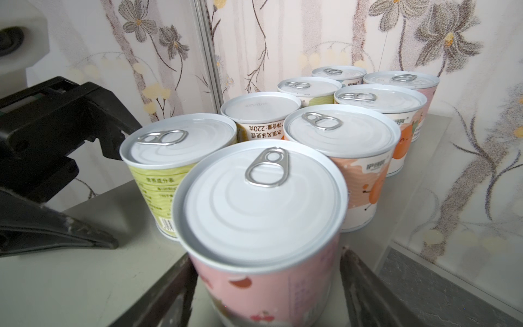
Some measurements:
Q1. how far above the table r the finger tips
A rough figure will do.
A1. 1 inch

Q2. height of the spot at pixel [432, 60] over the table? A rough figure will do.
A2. 2 inches

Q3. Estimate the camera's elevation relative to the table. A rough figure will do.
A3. 5 inches

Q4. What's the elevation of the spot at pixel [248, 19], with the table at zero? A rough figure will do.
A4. 6 inches

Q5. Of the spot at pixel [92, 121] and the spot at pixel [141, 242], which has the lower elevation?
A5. The spot at pixel [141, 242]

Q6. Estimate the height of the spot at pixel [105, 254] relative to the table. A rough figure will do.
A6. 0 inches

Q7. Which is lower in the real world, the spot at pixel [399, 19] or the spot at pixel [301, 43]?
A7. The spot at pixel [301, 43]

